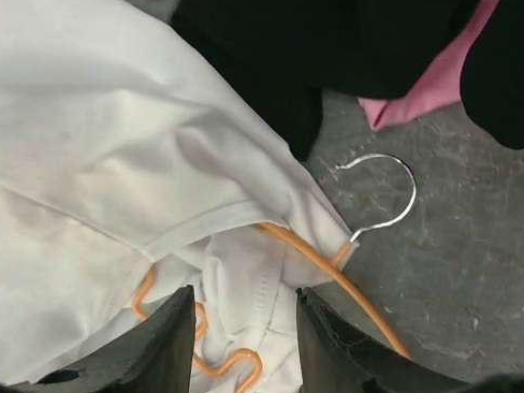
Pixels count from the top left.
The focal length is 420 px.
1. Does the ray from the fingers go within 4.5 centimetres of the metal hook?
Nope.
